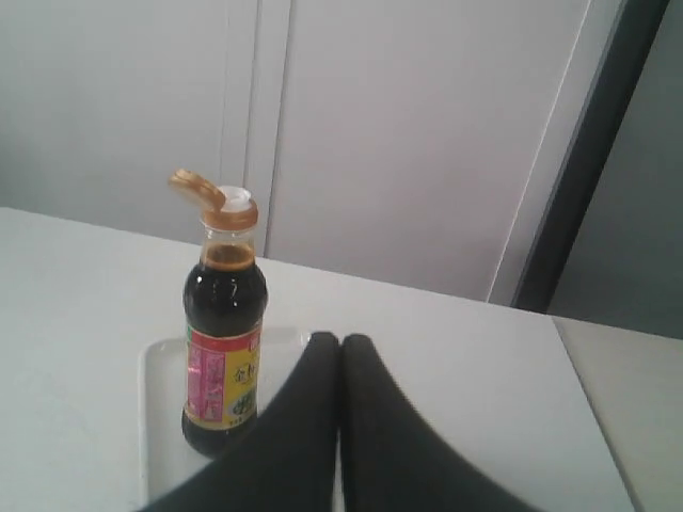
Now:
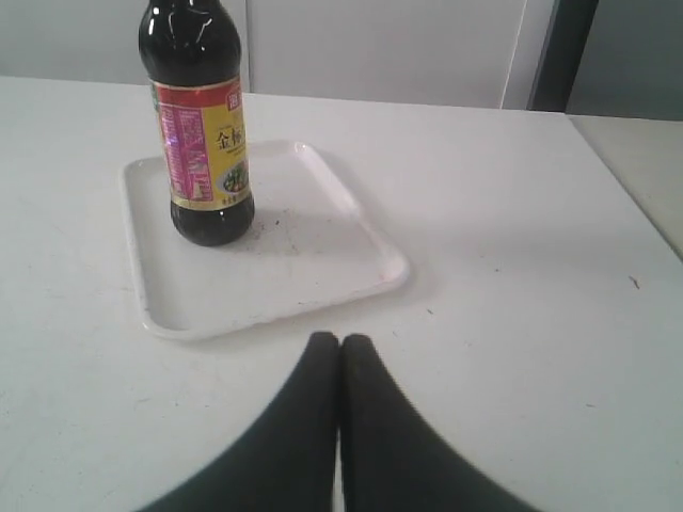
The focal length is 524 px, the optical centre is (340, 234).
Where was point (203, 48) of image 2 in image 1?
[235, 303]
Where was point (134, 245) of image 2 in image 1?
[144, 447]
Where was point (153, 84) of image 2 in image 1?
[188, 325]
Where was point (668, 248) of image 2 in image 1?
[630, 495]
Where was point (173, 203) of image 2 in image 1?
[185, 414]
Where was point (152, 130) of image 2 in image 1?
[174, 300]
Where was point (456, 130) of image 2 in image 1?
[449, 325]
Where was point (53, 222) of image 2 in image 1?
[75, 406]
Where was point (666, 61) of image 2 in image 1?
[651, 254]
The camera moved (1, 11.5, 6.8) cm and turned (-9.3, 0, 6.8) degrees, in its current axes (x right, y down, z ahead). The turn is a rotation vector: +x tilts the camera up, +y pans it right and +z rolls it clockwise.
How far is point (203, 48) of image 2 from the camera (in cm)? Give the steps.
In image 1: (235, 303)
Lens distortion: small
Corrected for the turn = (235, 303) rotated by (9.3, 0, -6.8) degrees = (240, 230)
Parallax in y = 230 - 48 = 182 px
Pixels from centre = 230 - 234 = -4 px
Depth = (focal length · move down - pixels from centre · move ahead) / parallax = (524 · 11.5 - (-4) · 6.8) / 182 = (6026 - (-27.2)) / 182 = 6053.2 / 182 = 33.3 cm
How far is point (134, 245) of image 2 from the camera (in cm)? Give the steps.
In image 1: (144, 447)
Lens distortion: small
Corrected for the turn = (144, 447) rotated by (9.3, 0, -6.8) degrees = (175, 374)
Parallax in y = 374 - 245 = 129 px
Pixels from centre = 374 - 234 = 140 px
Depth = (focal length · move down - pixels from centre · move ahead) / parallax = (524 · 11.5 - 140 · 6.8) / 129 = (6026 - 952) / 129 = 5074 / 129 = 39.3 cm
